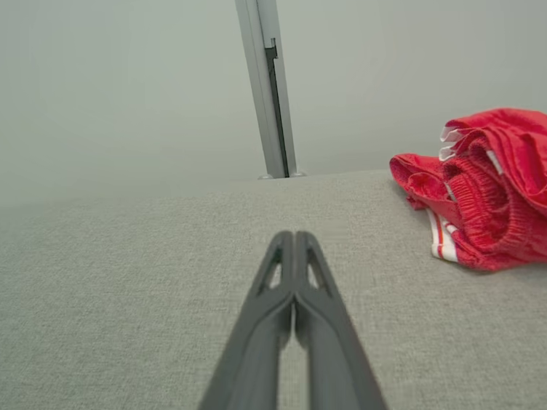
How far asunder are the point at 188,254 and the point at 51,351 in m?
0.122

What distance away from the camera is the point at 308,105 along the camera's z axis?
2.302 ft

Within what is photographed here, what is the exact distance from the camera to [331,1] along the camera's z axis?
610 mm

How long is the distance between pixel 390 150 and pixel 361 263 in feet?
1.629

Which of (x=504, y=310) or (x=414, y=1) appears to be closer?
(x=504, y=310)

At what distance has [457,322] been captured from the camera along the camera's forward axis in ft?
0.708

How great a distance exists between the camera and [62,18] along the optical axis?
0.692 metres

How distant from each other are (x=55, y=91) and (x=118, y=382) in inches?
28.86

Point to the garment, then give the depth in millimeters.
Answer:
[532,185], 231 millimeters

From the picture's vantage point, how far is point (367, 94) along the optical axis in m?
0.672

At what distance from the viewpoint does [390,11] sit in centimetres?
60.1

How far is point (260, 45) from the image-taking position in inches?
26.21

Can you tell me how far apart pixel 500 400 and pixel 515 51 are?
637 mm

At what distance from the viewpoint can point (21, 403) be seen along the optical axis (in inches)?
8.57

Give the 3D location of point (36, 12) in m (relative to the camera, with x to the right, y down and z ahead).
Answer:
(-0.440, -0.358, 0.693)

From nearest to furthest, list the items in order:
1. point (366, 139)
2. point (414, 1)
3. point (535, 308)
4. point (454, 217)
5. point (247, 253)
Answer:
point (535, 308)
point (454, 217)
point (247, 253)
point (414, 1)
point (366, 139)

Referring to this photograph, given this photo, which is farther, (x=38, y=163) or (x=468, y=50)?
(x=38, y=163)

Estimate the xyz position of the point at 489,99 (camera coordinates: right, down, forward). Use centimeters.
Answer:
(39.9, -19.6, 63.9)
